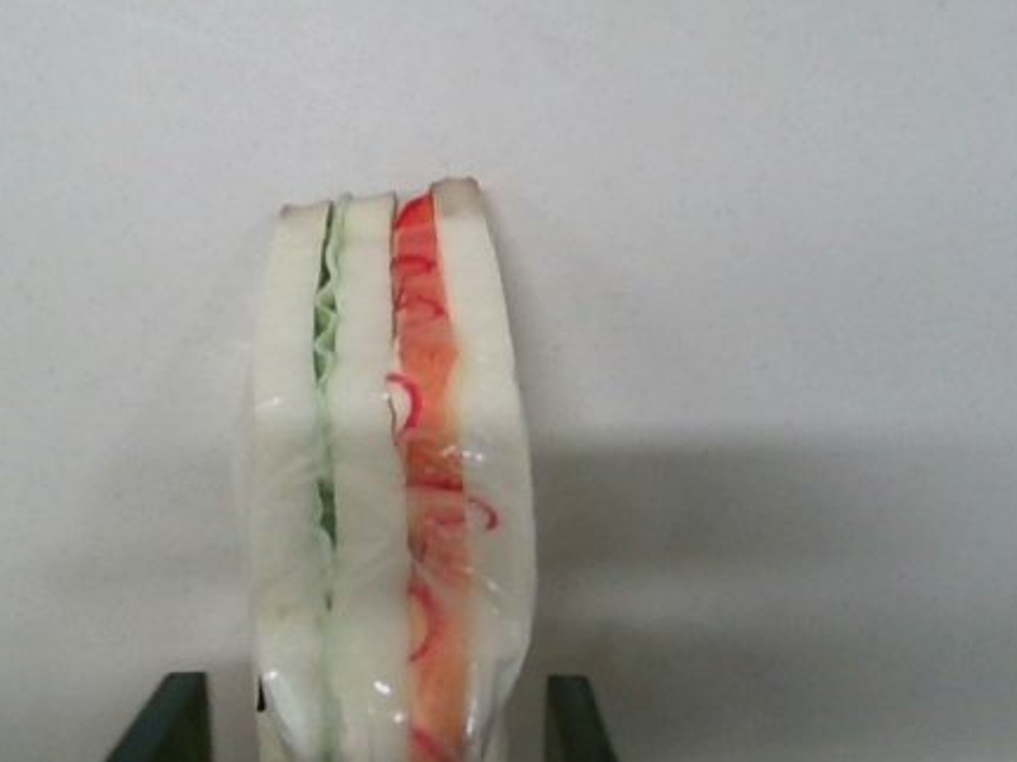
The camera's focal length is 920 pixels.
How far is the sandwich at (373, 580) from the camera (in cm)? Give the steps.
Real span ≈ 4.6 cm
Edge pixels: (251, 588), (534, 571)
Span in the image = √((534 - 251)² + (588 - 571)²) = 284 px
Depth = focal length · real span / span in the image = 920 · 4.6 / 284 = 14.9 cm
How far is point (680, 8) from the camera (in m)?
0.205
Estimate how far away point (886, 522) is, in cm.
22.8
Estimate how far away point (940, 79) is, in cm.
21.0
